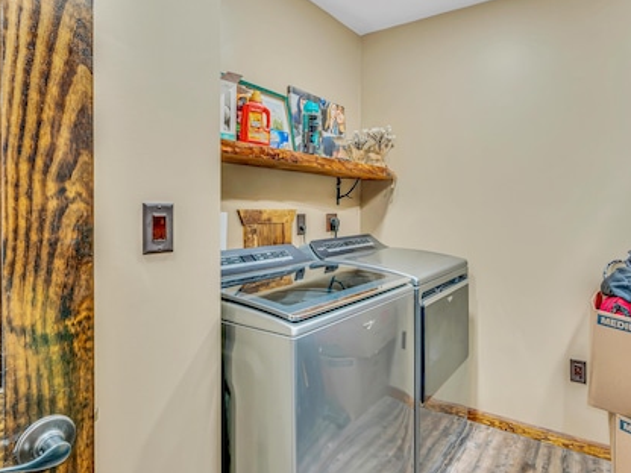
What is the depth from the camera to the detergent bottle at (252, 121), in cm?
182.6
